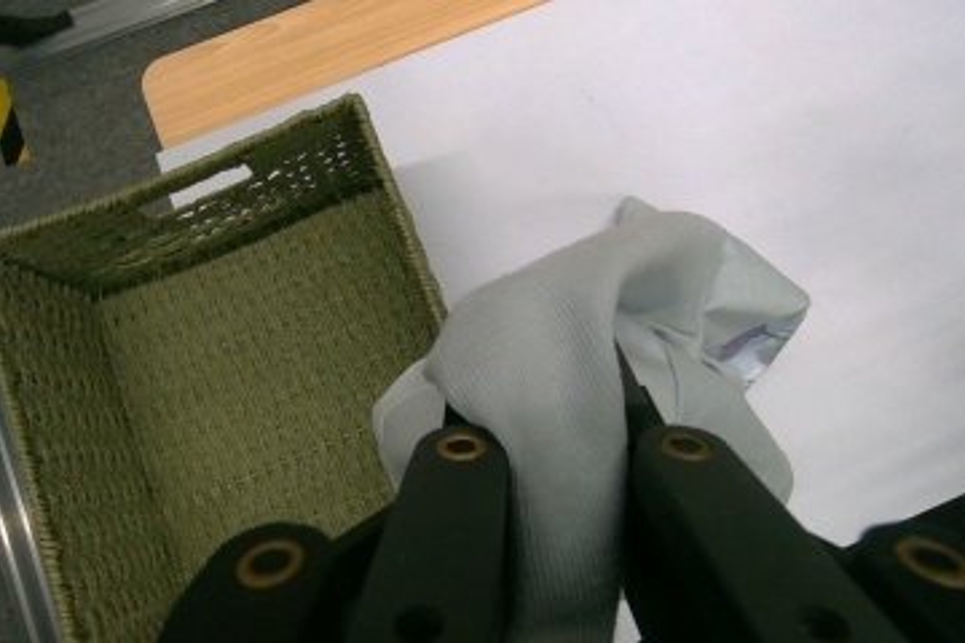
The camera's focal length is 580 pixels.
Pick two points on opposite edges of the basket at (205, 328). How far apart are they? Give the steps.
Actual size ≈ 25.6 cm
Edge pixels: (21, 454), (439, 295)
Size in pixels = sqrt((439 - 21)^2 + (454 - 295)^2) = 447 px
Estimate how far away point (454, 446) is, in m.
0.078
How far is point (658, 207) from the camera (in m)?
0.472
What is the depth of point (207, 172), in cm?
37.3
